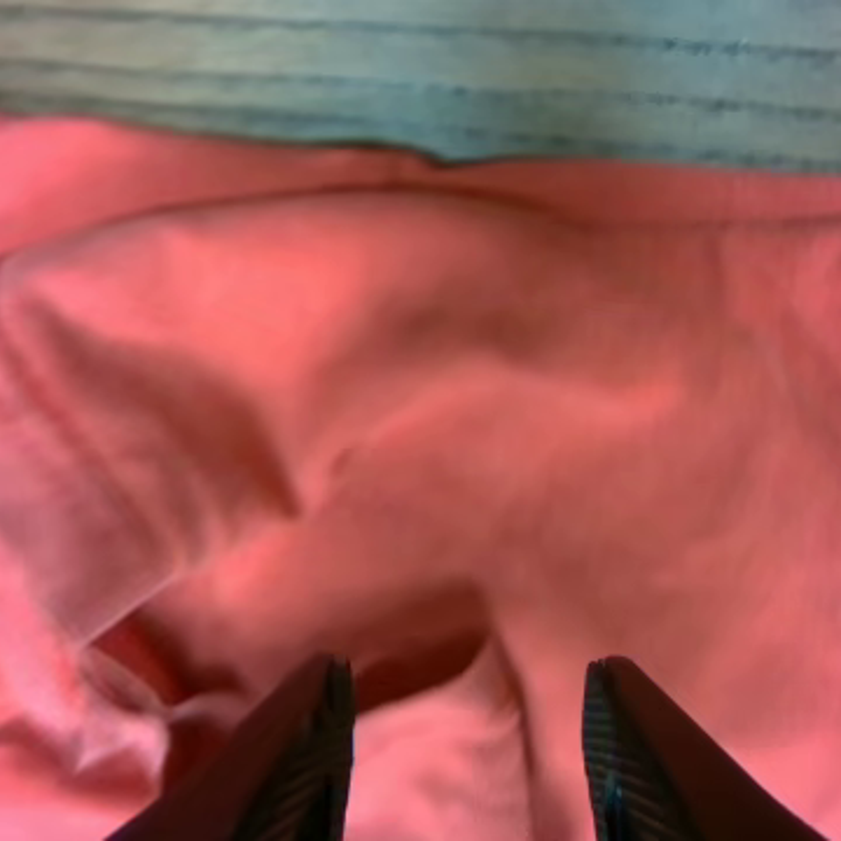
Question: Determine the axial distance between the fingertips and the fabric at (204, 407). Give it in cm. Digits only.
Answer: 6.1

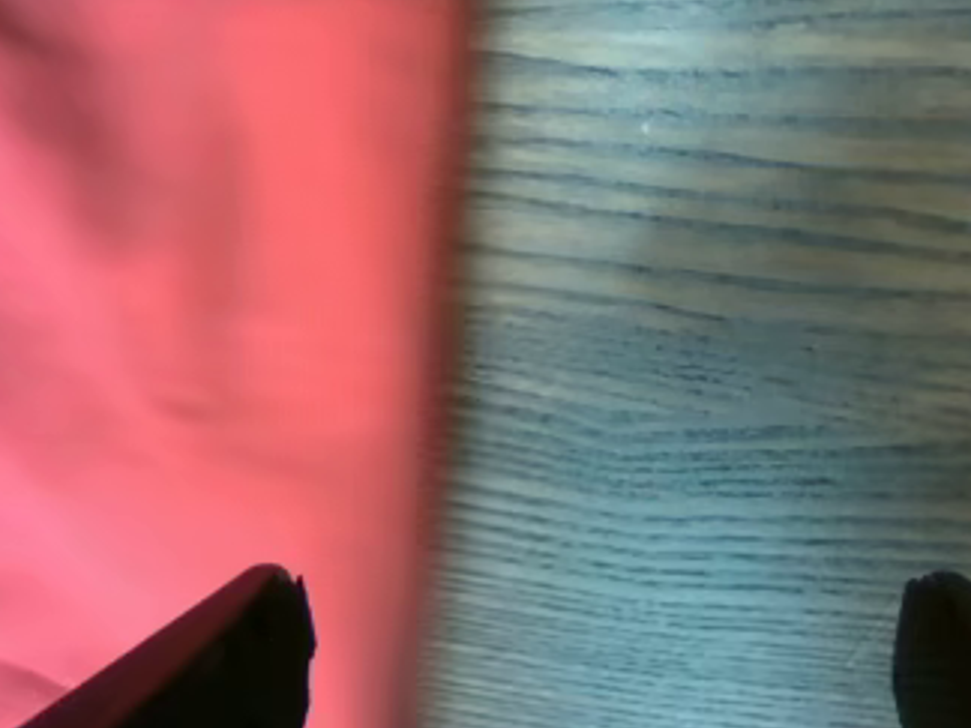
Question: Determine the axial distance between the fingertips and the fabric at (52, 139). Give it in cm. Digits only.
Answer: 11.7

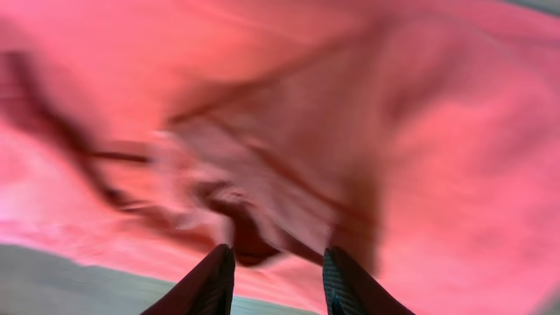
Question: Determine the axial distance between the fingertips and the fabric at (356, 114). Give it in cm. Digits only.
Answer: 5.1

